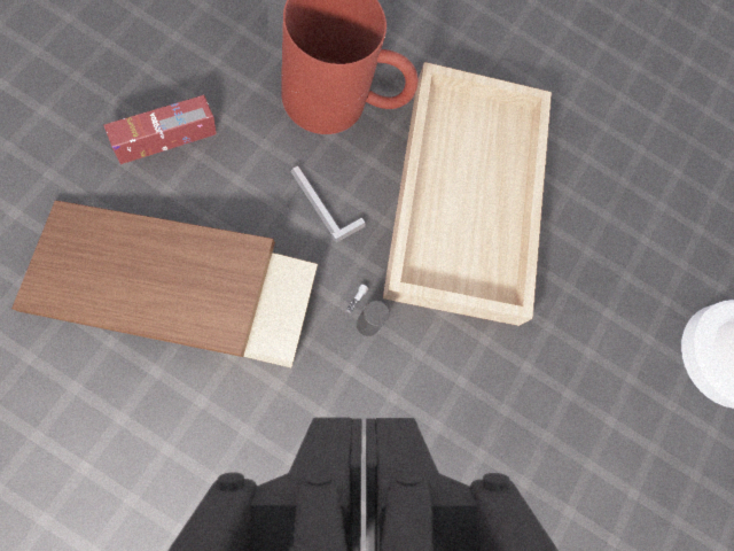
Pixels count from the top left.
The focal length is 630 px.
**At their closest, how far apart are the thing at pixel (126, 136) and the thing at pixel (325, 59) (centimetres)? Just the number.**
6.3

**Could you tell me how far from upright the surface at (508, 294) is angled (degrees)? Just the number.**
90

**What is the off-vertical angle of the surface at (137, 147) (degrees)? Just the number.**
0

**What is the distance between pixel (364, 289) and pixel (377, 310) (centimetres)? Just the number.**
4.3

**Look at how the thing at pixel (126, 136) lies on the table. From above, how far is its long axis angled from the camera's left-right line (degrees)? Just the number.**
24

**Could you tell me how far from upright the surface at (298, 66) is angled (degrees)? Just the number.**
0

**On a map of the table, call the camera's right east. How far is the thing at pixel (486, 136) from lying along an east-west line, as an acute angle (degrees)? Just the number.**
81

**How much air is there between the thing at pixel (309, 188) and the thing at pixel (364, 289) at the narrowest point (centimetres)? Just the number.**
4.0

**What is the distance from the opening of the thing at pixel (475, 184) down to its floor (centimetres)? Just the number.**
1.9

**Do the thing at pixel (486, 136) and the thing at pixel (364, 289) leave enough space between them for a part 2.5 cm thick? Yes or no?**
no

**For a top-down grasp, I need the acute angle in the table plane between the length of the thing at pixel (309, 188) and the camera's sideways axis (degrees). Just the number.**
57

